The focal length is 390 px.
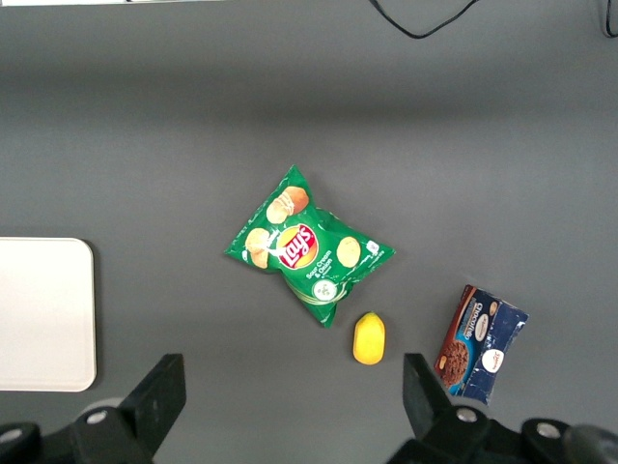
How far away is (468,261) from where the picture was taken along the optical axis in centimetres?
60.0

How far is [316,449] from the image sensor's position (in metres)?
0.63

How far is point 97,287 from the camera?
59.7 centimetres

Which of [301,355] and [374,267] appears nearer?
[374,267]

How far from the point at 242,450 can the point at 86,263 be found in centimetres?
38.8

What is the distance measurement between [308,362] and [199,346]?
175mm

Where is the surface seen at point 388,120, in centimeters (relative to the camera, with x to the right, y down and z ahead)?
(11.2, -16.5, 58.2)

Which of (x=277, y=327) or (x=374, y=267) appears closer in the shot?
(x=374, y=267)

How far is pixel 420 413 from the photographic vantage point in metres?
0.12

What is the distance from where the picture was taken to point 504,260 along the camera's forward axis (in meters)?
0.60

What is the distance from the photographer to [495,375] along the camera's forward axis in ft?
1.78

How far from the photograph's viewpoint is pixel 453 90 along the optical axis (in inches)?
22.79

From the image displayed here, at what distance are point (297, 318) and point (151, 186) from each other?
0.999 feet

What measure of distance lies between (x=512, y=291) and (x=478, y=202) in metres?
0.15

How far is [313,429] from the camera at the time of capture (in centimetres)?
62.7

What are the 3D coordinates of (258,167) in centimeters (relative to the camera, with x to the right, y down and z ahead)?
(-8.6, -9.4, 58.5)

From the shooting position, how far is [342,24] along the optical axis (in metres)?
0.57

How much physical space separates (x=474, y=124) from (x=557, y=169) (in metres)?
0.15

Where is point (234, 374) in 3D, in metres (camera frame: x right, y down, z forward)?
(-0.129, 0.233, 0.614)

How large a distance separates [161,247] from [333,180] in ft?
0.93
